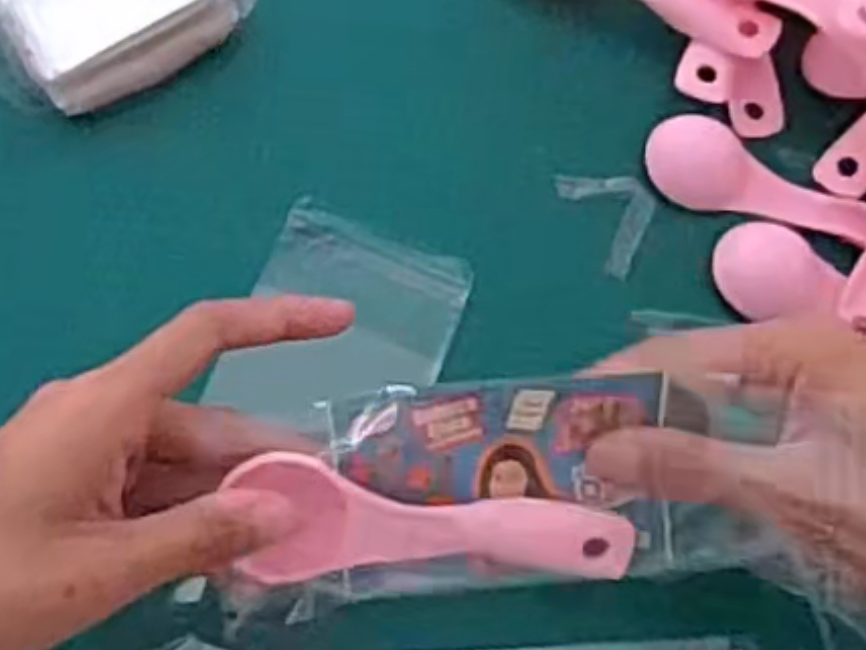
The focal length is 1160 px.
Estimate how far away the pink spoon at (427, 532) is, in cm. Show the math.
Edge pixels: (234, 564), (634, 556)
Actual size across the line of sight ~ 10.8 cm
Size in pixels = sqrt((634 - 234)**2 + (564 - 556)**2) = 400 px
Distance = focal length * actual size / size in pixels = 1160 * 10.8 / 400 = 31.3 cm
